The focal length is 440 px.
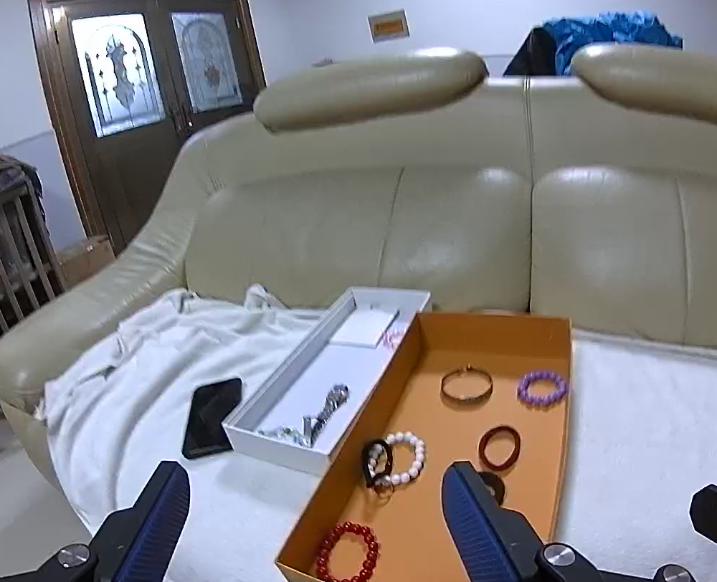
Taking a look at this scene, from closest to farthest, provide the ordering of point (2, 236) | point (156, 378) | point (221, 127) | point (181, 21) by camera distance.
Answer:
point (156, 378)
point (221, 127)
point (2, 236)
point (181, 21)

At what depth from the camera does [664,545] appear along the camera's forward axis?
10.34 inches

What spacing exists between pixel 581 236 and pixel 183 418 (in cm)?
63.4

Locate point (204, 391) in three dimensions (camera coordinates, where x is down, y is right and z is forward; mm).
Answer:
(137, -213, 575)

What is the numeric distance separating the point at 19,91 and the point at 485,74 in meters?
2.67

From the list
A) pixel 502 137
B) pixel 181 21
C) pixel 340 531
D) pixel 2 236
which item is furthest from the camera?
pixel 181 21

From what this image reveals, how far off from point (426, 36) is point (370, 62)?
3.41m

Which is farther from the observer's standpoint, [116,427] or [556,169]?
[556,169]

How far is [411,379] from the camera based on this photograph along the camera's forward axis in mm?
536

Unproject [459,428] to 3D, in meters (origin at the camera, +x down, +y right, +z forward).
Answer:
(0.143, 0.110, 0.443)

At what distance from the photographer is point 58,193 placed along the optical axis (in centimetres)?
227.5

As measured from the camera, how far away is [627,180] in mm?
594

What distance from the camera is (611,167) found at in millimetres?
635

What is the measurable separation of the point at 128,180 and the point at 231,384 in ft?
9.21

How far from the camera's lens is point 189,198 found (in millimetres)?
1084

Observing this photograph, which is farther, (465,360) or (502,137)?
(502,137)

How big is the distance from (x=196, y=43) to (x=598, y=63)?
3.54 m

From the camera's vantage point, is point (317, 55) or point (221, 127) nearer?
point (221, 127)

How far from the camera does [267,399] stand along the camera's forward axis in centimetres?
51.9

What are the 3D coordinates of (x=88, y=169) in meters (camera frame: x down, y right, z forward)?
(-0.882, -1.762, 2.482)

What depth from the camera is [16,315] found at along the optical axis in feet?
5.08

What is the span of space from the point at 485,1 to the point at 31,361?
13.484ft

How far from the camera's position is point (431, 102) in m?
0.81
